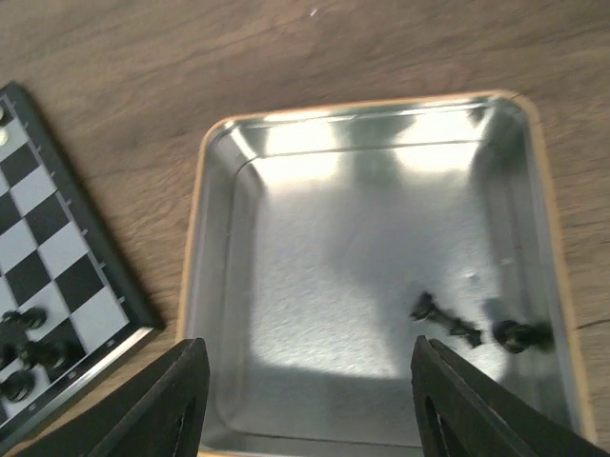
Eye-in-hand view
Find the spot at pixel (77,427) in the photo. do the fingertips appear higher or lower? Higher.
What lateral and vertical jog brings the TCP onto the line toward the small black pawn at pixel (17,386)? 185 mm to the left; 120 mm down.
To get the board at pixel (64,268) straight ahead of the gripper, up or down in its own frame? Down.
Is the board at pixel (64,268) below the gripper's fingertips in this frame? No.
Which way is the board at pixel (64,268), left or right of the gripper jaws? Left.
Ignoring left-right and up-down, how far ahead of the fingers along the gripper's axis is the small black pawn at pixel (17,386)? 96 mm.
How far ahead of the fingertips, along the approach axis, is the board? 152 mm.
